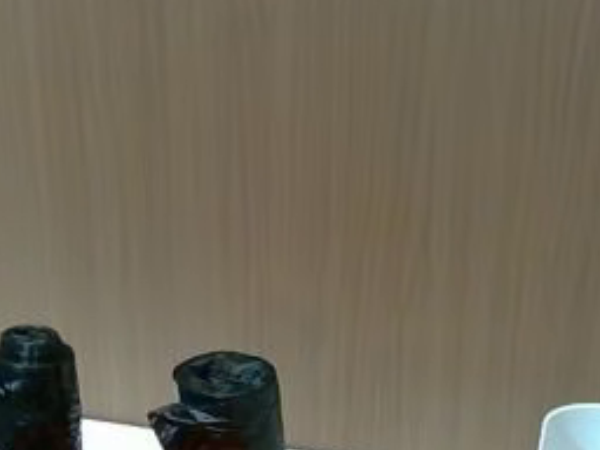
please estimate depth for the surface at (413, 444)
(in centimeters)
63.1 cm

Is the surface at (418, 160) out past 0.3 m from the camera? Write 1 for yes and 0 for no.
1

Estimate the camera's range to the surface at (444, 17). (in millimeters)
550 mm

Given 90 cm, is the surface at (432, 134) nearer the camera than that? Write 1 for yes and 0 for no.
1

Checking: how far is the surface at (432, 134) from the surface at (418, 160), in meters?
0.018 m

